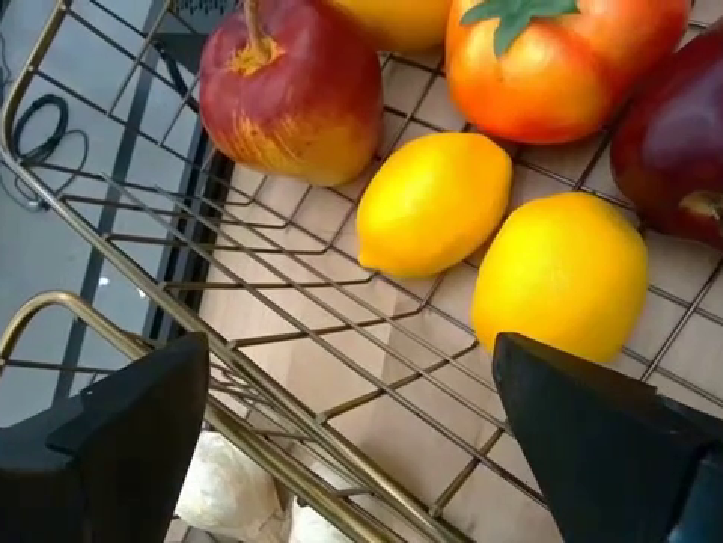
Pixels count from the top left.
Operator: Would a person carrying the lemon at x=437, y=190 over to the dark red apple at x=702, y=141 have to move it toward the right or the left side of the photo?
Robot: right
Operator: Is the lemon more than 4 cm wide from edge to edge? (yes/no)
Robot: yes
